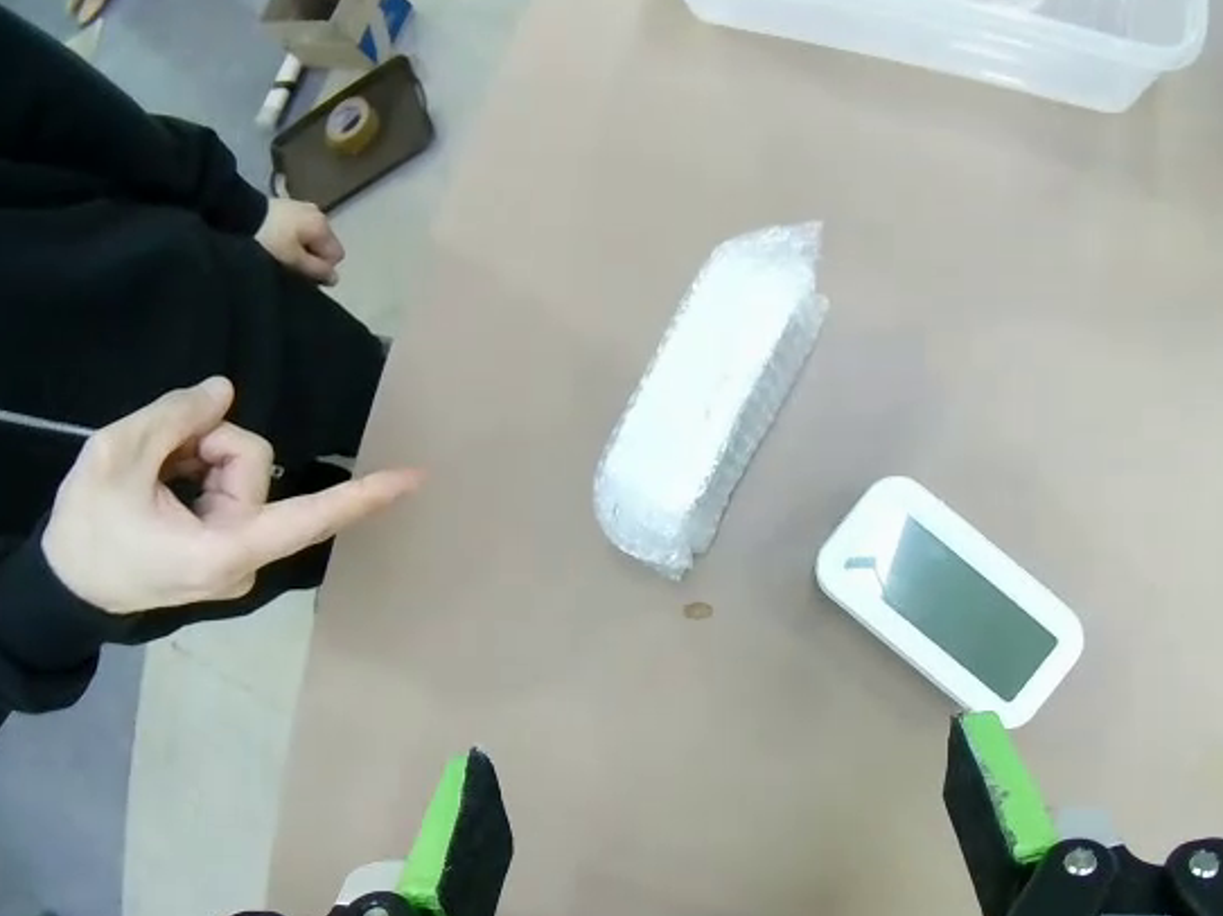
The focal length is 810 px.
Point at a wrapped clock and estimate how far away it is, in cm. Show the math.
Position in the image: (709, 402)
Edges: (627, 553), (799, 223)
Size in pixels = sqrt((799 - 627)**2 + (553 - 223)**2) = 372 px
Real size ~ 16.8 cm
Depth = focal length * real size / size in pixels = 810 * 16.8 / 372 = 36.6 cm
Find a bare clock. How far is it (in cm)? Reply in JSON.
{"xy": [951, 605], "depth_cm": 35.1}
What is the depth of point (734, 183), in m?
0.403
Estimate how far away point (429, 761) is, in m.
0.428
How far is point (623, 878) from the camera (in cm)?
41.1
